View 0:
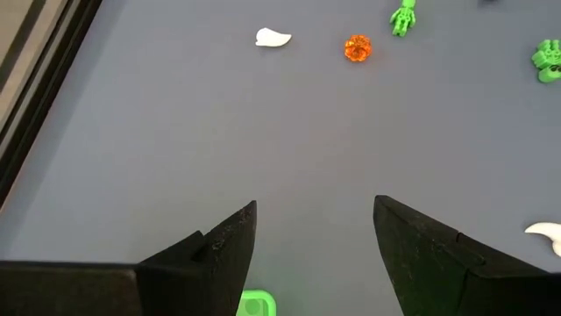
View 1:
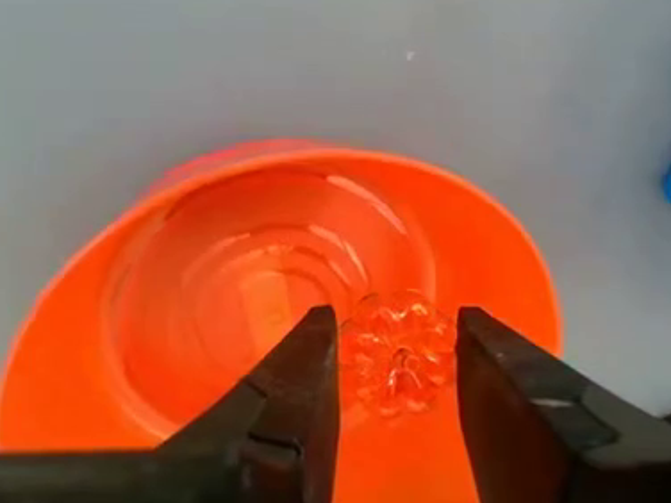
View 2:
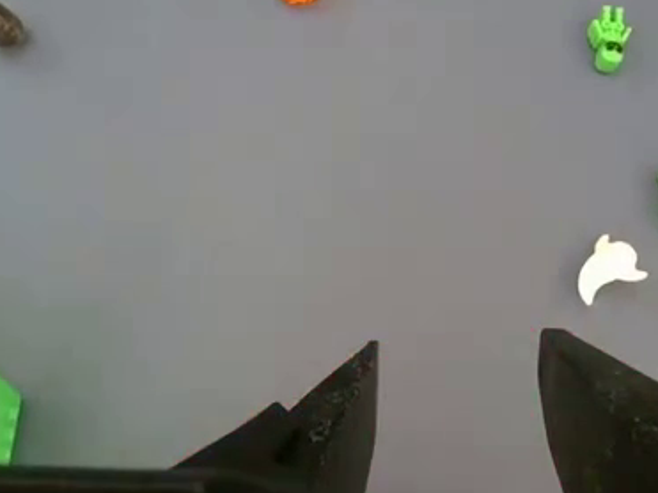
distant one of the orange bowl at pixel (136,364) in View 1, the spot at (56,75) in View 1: orange bowl at pixel (136,364) in View 1
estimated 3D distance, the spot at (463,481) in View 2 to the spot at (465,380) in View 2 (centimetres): 4
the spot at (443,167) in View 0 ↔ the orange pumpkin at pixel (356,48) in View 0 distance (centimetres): 13
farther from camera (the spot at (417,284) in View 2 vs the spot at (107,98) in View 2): spot at (107,98) in View 2
